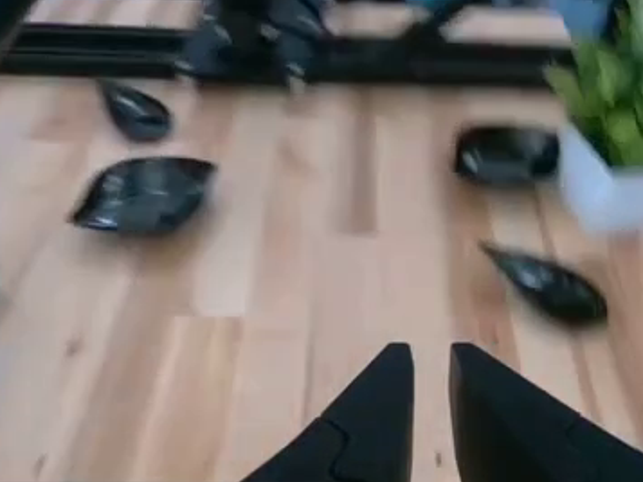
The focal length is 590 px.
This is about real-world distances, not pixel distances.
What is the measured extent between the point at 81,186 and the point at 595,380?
0.408m

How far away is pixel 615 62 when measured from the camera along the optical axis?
0.351 metres

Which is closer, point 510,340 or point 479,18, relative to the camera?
point 510,340

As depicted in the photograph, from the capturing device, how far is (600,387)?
13.29 inches

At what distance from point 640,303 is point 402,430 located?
1.235 ft

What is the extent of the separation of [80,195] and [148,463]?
0.242 meters

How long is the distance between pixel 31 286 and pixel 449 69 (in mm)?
417

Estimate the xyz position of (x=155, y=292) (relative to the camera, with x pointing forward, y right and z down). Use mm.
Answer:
(405, -110, 35)

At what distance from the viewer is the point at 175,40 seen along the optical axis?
628mm

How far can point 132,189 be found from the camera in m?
0.441

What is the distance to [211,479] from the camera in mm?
310

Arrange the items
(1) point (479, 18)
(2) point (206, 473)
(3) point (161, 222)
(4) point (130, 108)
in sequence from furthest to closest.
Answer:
1. (1) point (479, 18)
2. (4) point (130, 108)
3. (3) point (161, 222)
4. (2) point (206, 473)

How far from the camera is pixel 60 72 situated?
23.91 inches

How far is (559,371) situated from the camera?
34.7 centimetres

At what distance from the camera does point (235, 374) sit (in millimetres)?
355

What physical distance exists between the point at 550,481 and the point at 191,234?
405 millimetres

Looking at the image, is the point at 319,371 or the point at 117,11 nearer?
the point at 319,371

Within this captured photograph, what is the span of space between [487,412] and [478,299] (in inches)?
12.75

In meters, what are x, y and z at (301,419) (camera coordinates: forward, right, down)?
(0.332, -0.011, 0.103)

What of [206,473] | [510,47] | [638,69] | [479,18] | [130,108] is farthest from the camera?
[479,18]

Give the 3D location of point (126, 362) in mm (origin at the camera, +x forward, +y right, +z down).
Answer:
(365, -117, 75)

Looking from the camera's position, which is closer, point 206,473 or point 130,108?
point 206,473

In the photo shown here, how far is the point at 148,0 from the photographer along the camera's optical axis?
2.369 feet
